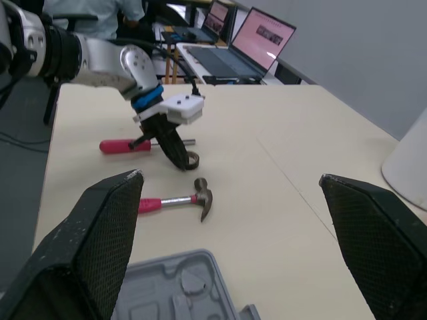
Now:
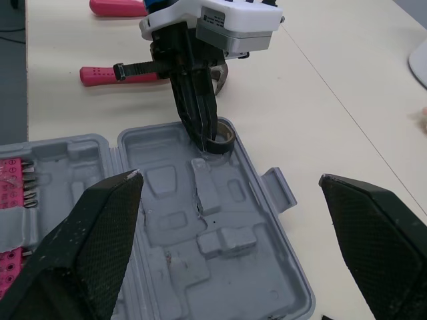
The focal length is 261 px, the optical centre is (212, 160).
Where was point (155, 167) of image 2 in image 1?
[138, 304]
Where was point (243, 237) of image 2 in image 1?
out of view
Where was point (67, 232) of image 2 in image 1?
on the gripper
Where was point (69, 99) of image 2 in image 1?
hidden
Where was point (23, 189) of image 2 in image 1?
out of view
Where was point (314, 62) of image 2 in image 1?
[293, 179]
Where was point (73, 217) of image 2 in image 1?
on the gripper
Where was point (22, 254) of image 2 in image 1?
out of view
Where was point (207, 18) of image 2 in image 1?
moved
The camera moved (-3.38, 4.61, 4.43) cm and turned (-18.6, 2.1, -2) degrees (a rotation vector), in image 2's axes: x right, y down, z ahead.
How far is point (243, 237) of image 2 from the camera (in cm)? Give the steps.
Match in image 1: out of view, so can't triangulate
Estimated depth ≈ 21.8 cm
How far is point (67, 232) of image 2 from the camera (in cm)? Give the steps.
Match in image 1: it moves with the camera, so can't triangulate
Estimated depth ≈ 6.1 cm
